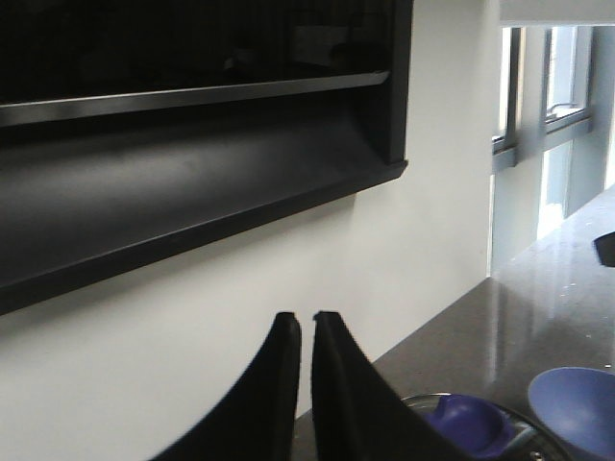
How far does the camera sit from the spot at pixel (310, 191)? 47.2 cm
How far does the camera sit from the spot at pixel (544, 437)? 41.4 cm
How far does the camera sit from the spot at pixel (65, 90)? 31.5 cm
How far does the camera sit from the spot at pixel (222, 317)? 50.4 cm
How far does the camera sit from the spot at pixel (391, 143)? 54.1 cm
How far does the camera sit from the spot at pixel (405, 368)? 69.5 cm
